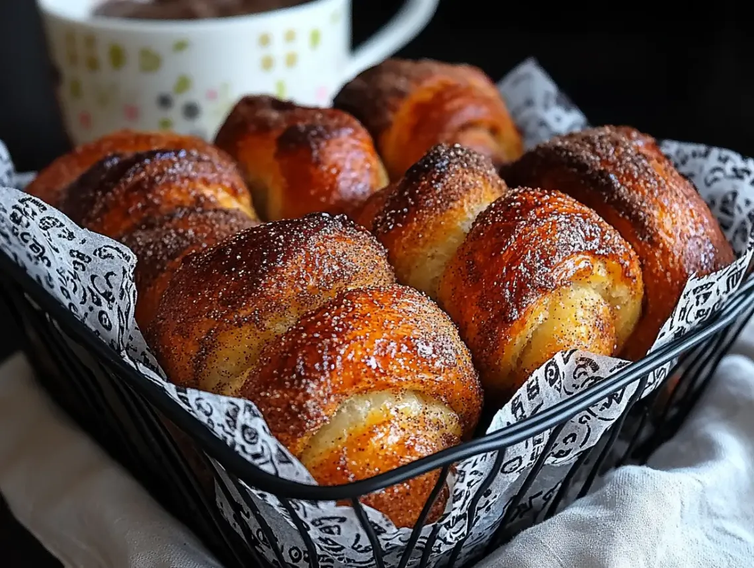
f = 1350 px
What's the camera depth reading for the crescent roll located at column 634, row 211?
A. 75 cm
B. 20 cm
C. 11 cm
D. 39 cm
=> D.
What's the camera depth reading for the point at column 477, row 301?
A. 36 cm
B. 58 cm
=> A.
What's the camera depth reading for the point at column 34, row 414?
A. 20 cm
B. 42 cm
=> B.
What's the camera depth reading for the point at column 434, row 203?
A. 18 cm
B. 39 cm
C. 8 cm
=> B.
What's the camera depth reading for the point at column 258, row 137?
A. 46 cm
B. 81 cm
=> A.
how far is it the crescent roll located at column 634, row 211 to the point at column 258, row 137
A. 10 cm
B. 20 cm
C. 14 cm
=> C.
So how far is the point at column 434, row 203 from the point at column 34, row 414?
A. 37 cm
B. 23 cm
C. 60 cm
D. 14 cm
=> D.
